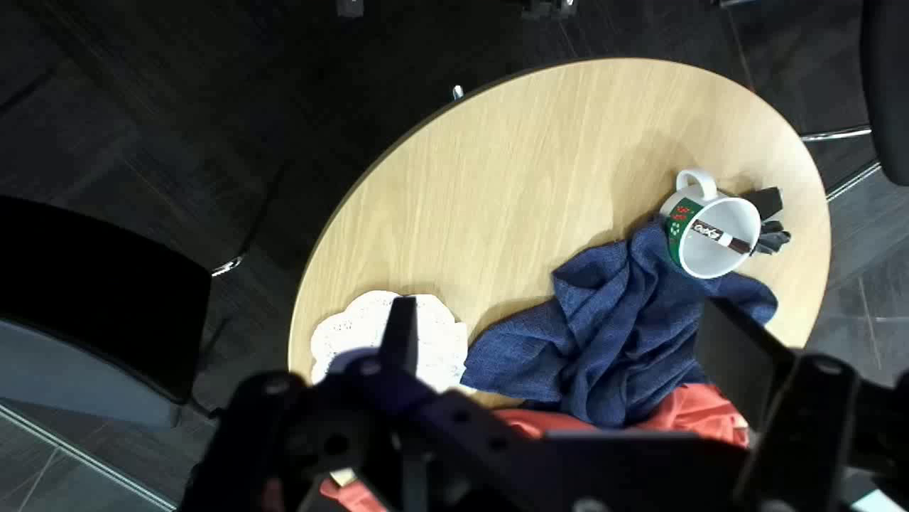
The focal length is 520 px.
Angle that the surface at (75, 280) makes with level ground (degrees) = 88
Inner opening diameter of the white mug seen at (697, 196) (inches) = 4.3
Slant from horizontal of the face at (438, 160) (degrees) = 0
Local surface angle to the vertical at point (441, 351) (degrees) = 77
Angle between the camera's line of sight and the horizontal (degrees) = 60
